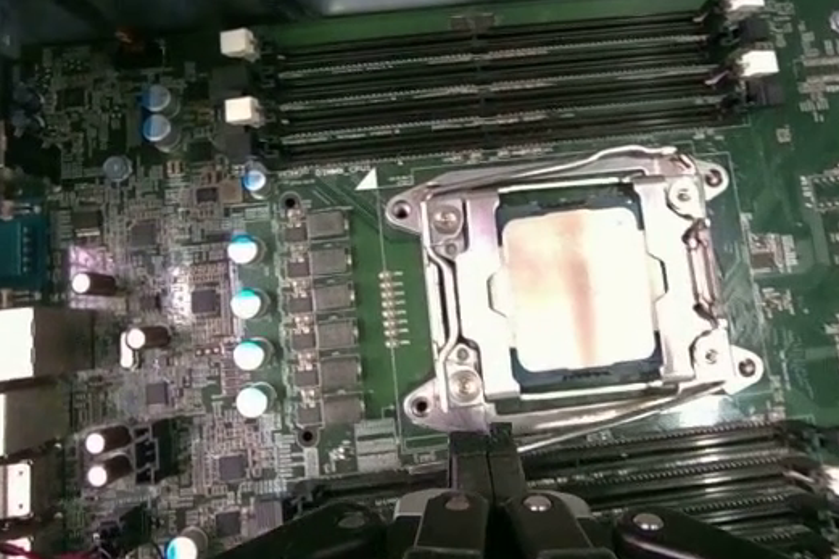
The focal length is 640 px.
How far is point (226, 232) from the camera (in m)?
0.185
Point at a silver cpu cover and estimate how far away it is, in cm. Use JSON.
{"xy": [567, 290], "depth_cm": 17.8}
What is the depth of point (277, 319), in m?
0.182
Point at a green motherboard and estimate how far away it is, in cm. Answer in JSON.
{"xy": [836, 219], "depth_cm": 19.2}
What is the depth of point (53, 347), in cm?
16.0
